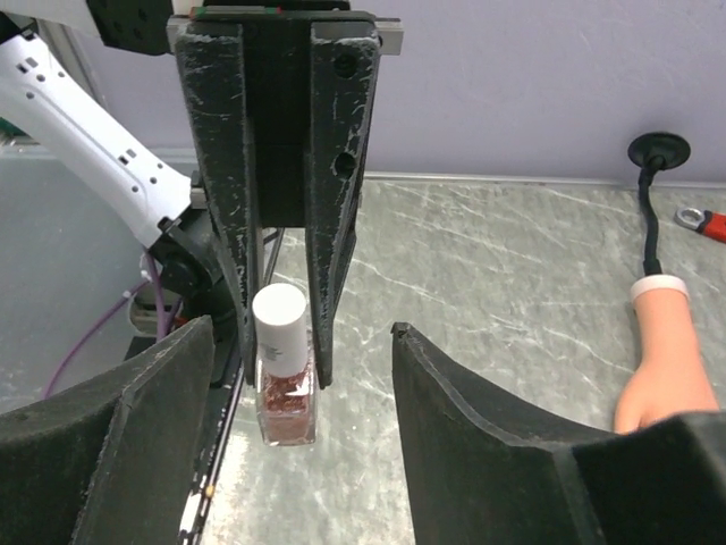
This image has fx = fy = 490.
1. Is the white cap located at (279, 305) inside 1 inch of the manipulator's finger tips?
Yes
